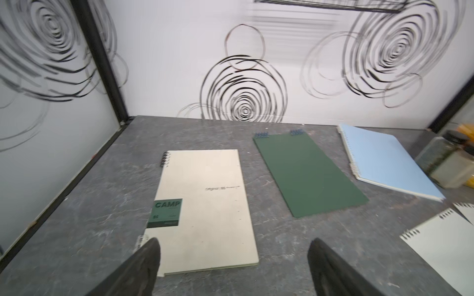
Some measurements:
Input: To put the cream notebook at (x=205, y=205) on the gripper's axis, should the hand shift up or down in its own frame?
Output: down
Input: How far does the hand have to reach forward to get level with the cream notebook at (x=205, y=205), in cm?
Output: 18.4cm
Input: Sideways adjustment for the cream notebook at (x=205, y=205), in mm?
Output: 60mm to the left
